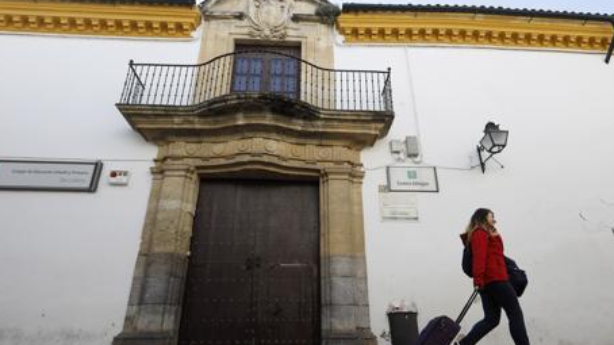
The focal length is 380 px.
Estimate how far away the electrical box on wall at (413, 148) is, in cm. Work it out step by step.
Endpoints: (410, 135), (413, 158)
Physical span ≈ 37.8 cm
Span in pixels = √((413 - 410)² + (158 - 135)²) = 23 px
Depth = focal length × physical span / span in pixels = 380 × 37.8 / 23 = 624.5 cm
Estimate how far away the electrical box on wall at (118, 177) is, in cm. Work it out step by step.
Endpoints: (107, 177), (129, 177)
Physical span ≈ 34.7 cm
Span in pixels = 129 - 107 = 22 px
Depth = focal length × physical span / span in pixels = 380 × 34.7 / 22 = 599.4 cm
